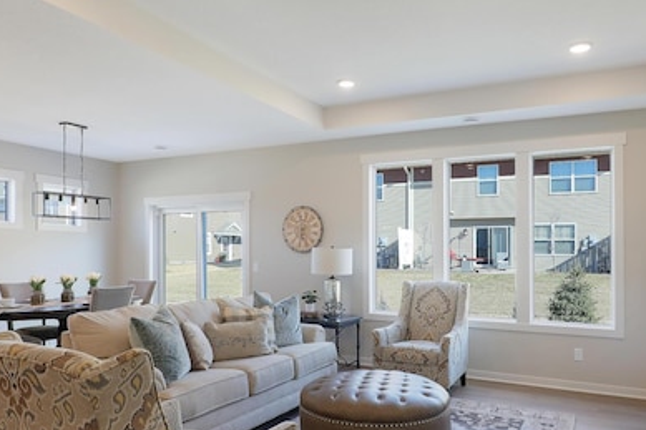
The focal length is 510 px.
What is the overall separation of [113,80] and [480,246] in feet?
12.5

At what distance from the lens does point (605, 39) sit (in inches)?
147

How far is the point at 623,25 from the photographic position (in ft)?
11.5

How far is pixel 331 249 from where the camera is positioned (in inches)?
218

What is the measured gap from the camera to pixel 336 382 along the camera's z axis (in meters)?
3.33

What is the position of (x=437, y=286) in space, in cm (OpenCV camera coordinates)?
(117, 73, 508)

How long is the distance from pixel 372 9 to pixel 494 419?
313cm

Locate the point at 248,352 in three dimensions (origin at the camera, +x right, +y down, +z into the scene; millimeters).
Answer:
(-567, 1068, 3902)

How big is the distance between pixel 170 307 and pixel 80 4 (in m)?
2.07

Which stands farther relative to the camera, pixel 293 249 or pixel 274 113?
pixel 293 249

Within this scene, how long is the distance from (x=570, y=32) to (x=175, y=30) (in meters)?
2.81

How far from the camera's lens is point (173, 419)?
2.66 meters

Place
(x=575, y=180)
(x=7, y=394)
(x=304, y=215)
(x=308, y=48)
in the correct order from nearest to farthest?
(x=7, y=394) < (x=308, y=48) < (x=575, y=180) < (x=304, y=215)

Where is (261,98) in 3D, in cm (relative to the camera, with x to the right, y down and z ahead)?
(-54, -103, 471)

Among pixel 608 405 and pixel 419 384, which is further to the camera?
pixel 608 405

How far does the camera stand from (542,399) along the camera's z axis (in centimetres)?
438

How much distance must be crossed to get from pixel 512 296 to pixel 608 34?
2.63 metres

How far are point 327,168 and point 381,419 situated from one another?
3.78 metres

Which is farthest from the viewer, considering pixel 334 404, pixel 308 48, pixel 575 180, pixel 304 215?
pixel 304 215

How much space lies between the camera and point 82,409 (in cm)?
139

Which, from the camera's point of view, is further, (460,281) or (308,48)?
(460,281)

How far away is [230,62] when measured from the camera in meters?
4.34

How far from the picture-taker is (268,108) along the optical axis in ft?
16.2
